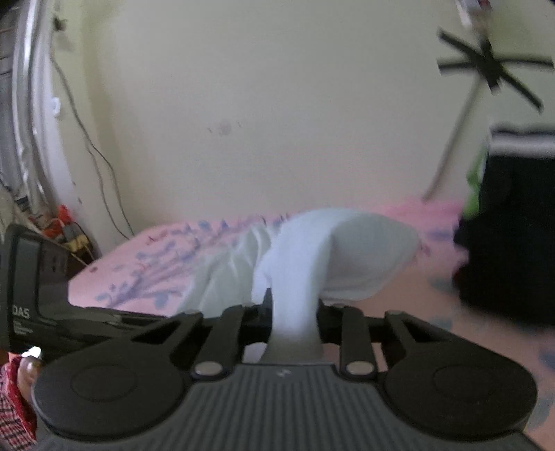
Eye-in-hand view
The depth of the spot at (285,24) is 34.1 centimeters.
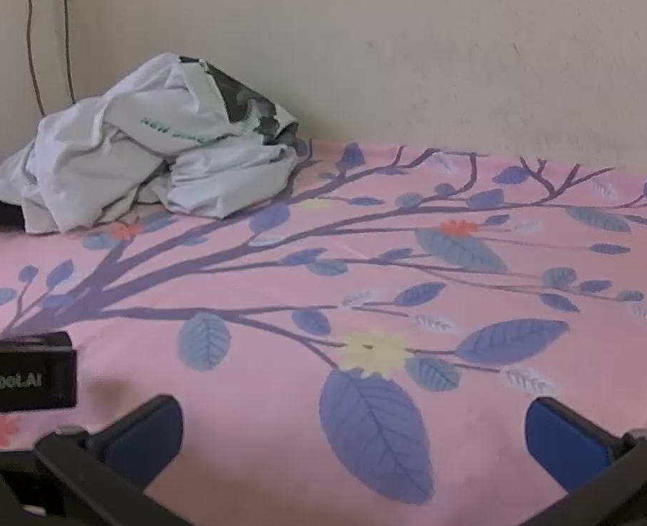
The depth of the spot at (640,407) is 16.7 centimeters.
